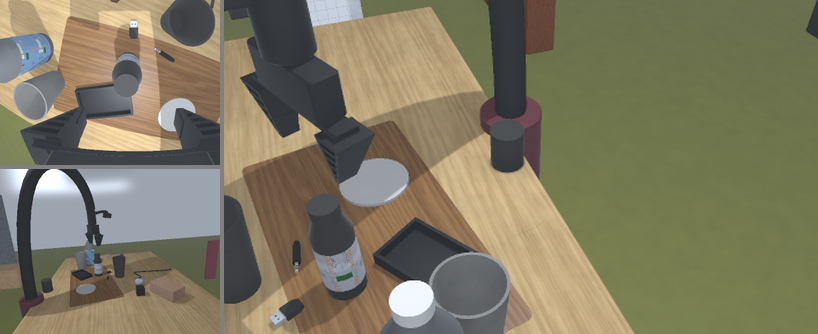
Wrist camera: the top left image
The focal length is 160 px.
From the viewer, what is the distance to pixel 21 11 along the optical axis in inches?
11.50

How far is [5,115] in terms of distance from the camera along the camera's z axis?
54.43 inches

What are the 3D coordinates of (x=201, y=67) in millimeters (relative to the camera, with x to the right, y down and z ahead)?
(185, -29, 284)

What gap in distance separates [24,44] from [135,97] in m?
0.23

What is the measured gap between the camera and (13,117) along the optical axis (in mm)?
1373

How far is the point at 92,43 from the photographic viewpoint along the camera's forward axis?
297 mm

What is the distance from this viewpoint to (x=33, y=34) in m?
0.27

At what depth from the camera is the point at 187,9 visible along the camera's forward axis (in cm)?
21.5

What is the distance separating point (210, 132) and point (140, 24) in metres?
0.23

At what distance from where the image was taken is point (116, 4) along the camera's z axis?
0.27m

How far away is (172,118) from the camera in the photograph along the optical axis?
1.073ft

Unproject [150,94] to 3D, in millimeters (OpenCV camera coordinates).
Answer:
(83, 24, 318)

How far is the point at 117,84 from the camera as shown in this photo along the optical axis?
0.19 m

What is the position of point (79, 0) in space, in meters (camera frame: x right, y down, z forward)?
(-0.063, -0.155, 0.272)
